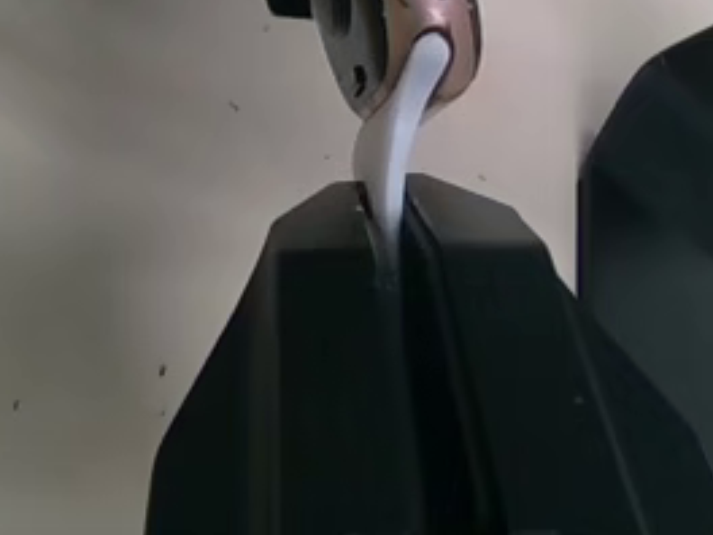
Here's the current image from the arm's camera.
Query: Camera-to-spot at (190,452) range?
A: 4.2 cm
B: 6.8 cm
Result: B
Query: Depth to the spot at (206,406), please.
A: 7.0 cm
B: 13.3 cm
Result: A
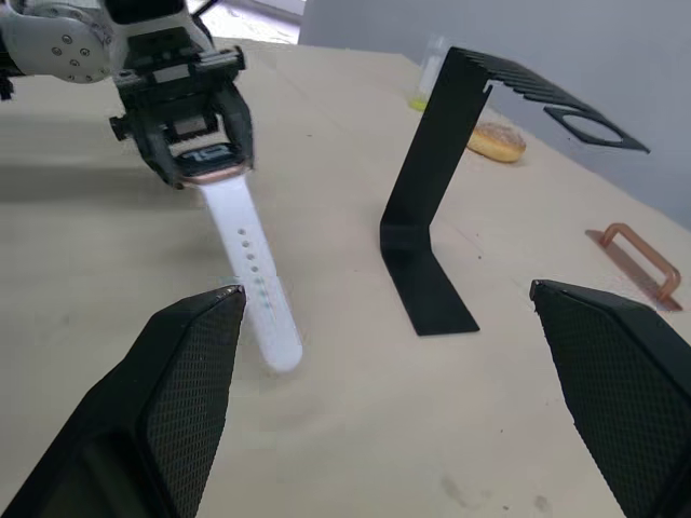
Query: Camera-to-spot at (149,104) range?
A: 25.3 cm
B: 40.2 cm
Result: A
Query: Depth to the spot at (576,387), please.
A: 8.5 cm
B: 30.5 cm
C: 16.1 cm
Result: A
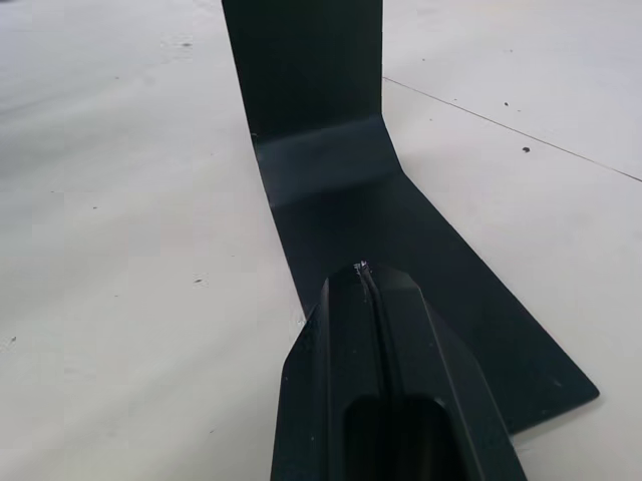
Query: Camera-to-spot at (266,317) range?
A: 11.1 cm
B: 5.1 cm
C: 7.5 cm
D: 16.4 cm
Result: A
Query: Depth to the spot at (224,225), please.
A: 30.4 cm
B: 14.4 cm
Result: B
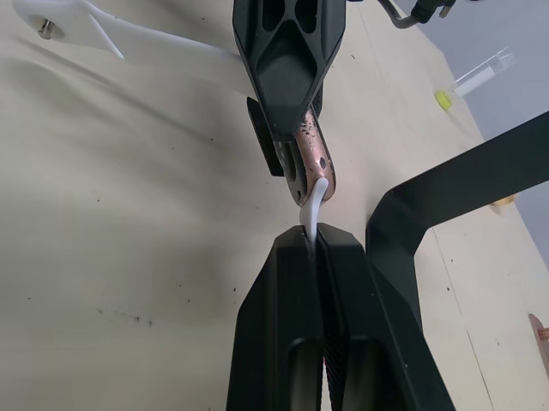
Query: Camera-to-spot at (69,146) range?
A: 23.4 cm
B: 12.4 cm
Result: B
Query: Depth to the spot at (137,388), please.
A: 19.5 cm
B: 5.5 cm
C: 2.9 cm
D: 10.3 cm
Result: D
